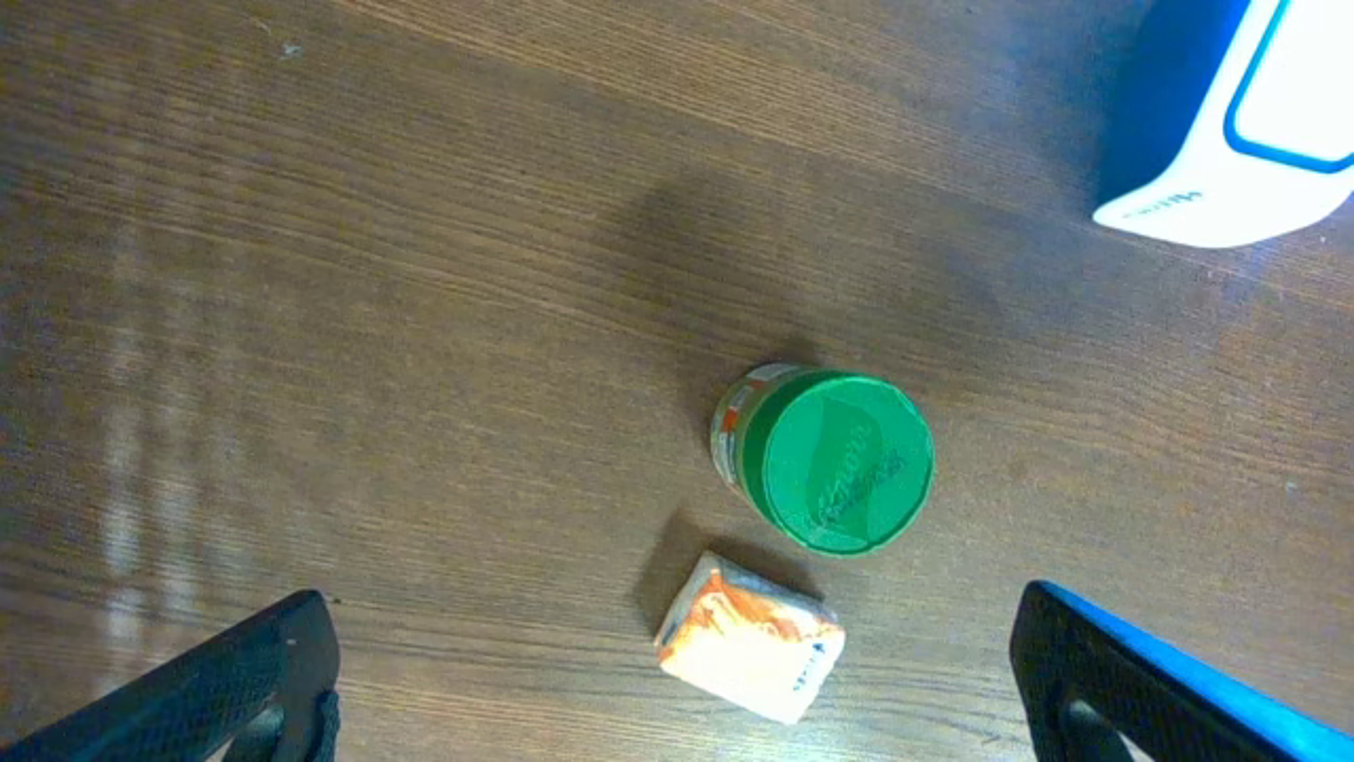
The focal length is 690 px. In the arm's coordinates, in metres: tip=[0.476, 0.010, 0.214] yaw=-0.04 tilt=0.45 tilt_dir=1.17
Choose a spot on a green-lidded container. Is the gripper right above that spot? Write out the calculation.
Green-lidded container: at (819, 434)
Going straight down, the gripper lands at: (593, 438)
Gap right in the picture: about 0.075 m
Gap up in the picture: about 0.010 m
Picture right, in the arm's axes = (cos(yaw), sin(yaw)) = (cos(-0.04), sin(-0.04)) = (0.999, -0.040)
Picture up, in the arm's axes = (-sin(yaw), cos(yaw)) = (0.040, 0.999)
Move = gap right * picture right + gap up * picture up = 0.075 * (0.999, -0.040) + 0.010 * (0.040, 0.999) = (0.075, 0.007) m
New position = tip + move = (0.476, 0.010) + (0.075, 0.007) = (0.551, 0.017) m
Distance to move = sqrt(0.075^2 + 0.007^2) = 0.075 m
Lined up (within 0.02 m)? 0.075 >= 0.02, so no
